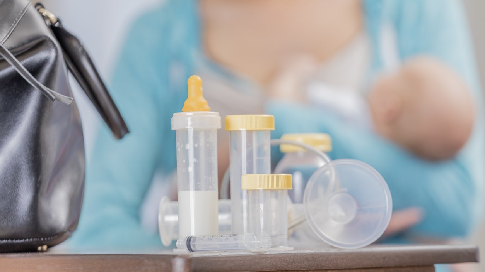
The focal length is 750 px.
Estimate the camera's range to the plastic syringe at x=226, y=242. approximately 0.535 m
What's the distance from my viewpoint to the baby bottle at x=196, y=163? approximately 0.576 m
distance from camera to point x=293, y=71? approximately 1.154 m
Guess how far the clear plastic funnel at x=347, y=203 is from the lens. approximately 0.567 m
